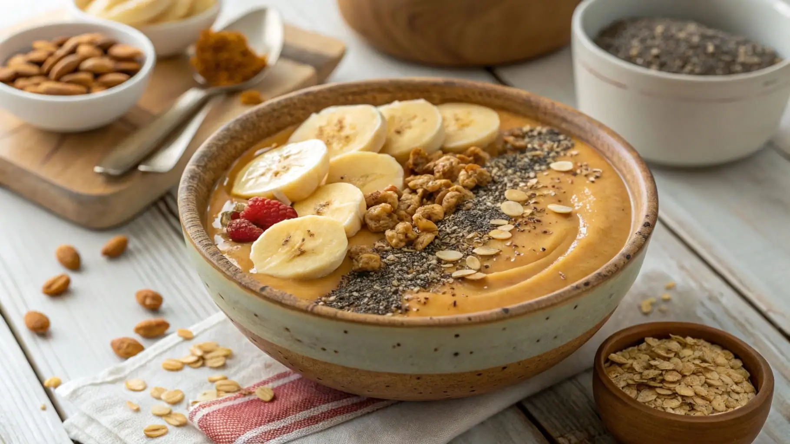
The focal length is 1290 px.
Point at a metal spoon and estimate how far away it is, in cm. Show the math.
Location: (196, 97)
Edge pixels: (109, 174), (281, 18)
Size in the image = √((281 - 109)² + (174 - 18)²) = 232 px
Real size ≈ 10.6 cm
Distance from the camera = focal length · real size / size in the image = 1290 · 10.6 / 232 = 58.9 cm
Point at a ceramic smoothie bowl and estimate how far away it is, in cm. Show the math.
Location: (451, 318)
Edge pixels: (198, 271), (645, 243)
Size in the image = √((645 - 198)² + (271 - 243)²) = 448 px
Real size ≈ 14.7 cm
Distance from the camera = focal length · real size / size in the image = 1290 · 14.7 / 448 = 42.3 cm
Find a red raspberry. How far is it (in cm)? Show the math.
Location: (267, 212)
Edge pixels: (242, 211), (297, 214)
Size in the image = √((297 - 242)² + (214 - 211)²) = 55 px
Real size ≈ 2.0 cm
Distance from the camera = focal length · real size / size in the image = 1290 · 2.0 / 55 = 46.9 cm
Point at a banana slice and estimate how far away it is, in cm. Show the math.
Location: (300, 248)
Edge pixels: (249, 257), (347, 239)
Size in the image = √((347 - 249)² + (257 - 239)²) = 100 px
Real size ≈ 3.3 cm
Distance from the camera = focal length · real size / size in the image = 1290 · 3.3 / 100 = 42.6 cm
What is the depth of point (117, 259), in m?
0.534
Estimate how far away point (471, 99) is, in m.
0.527
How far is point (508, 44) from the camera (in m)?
0.645
